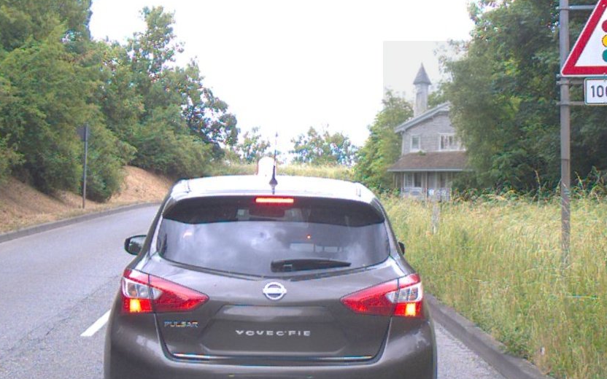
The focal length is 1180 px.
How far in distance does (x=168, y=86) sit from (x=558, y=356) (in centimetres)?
6880

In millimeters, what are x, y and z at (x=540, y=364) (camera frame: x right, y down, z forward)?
(1822, 1280, 9073)

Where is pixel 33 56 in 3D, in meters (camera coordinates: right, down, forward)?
(-7.92, -3.72, 34.47)

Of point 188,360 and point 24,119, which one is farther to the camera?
point 24,119

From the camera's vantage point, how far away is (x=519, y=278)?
1011cm

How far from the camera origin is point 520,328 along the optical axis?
993cm

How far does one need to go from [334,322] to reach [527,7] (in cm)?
2784

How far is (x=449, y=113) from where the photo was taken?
73.0 ft

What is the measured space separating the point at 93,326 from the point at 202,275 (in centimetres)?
639

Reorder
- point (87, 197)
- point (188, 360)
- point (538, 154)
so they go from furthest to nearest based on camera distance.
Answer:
1. point (87, 197)
2. point (538, 154)
3. point (188, 360)

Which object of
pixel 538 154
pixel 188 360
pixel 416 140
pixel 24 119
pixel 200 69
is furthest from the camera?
pixel 200 69

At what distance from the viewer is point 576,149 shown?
33.1m

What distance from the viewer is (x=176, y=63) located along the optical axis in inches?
3108

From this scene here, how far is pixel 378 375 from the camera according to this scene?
5.75 meters

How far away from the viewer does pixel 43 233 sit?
27.8 metres

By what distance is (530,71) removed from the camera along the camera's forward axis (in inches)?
1318

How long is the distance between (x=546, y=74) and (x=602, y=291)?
26.6m

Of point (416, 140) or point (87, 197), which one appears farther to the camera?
point (87, 197)

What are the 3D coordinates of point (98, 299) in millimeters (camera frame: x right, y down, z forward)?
(-2525, 1303, 14557)

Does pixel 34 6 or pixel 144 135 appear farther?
pixel 144 135

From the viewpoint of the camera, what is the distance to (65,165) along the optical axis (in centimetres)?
4256

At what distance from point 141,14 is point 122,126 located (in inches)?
805

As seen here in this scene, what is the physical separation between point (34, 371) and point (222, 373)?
4059 mm
